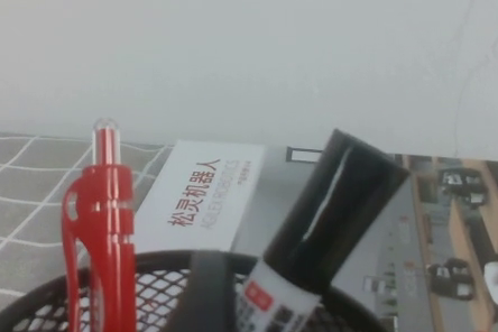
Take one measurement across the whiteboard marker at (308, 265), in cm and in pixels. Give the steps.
Actual size: about 1.4 cm
Opposite edges: (272, 241), (331, 280)
Size in the image = sqrt((331 - 272)^2 + (280 - 241)^2) = 71 px
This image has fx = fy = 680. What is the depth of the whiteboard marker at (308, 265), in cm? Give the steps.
Distance = focal length * actual size / size in the image = 680 * 1.4 / 71 = 13.4 cm
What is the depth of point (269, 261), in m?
0.14
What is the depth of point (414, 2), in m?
0.37
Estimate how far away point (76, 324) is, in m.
0.15
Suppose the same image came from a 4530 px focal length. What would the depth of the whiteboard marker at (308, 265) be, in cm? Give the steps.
Distance = focal length * actual size / size in the image = 4530 * 1.4 / 71 = 89.3 cm
